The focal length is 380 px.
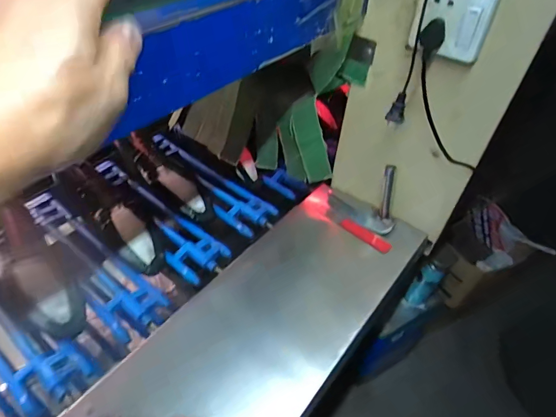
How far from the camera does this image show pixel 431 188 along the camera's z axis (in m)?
0.70

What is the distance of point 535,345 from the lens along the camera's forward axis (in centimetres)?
140.4

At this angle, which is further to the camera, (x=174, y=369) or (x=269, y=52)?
(x=174, y=369)

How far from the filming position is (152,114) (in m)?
0.33

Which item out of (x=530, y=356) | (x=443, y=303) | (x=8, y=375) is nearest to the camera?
(x=8, y=375)

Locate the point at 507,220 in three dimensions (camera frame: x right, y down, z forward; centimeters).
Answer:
(83.9, 4.3, 139.5)

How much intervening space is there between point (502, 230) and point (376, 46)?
1.14 metres

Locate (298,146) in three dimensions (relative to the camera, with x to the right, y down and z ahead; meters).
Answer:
(0.040, -0.118, 0.730)

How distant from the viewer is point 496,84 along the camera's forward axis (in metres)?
0.63

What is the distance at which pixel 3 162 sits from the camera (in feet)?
0.46

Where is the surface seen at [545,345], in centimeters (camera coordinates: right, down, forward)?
(97.8, 49.9, 139.7)

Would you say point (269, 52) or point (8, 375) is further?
point (8, 375)

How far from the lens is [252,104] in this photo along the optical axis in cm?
79.6

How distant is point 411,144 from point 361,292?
15.24 inches

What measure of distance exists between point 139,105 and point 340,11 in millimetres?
336

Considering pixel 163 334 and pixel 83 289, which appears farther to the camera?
pixel 163 334

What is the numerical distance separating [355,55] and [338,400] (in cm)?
106.0

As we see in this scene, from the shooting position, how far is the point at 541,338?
4.574 ft

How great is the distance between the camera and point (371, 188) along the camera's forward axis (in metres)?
0.74

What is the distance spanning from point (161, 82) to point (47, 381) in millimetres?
476

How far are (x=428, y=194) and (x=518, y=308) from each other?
0.96 m

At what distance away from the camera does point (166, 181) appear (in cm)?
76.9

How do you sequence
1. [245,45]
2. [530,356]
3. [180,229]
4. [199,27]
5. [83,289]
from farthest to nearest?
1. [530,356]
2. [180,229]
3. [83,289]
4. [245,45]
5. [199,27]
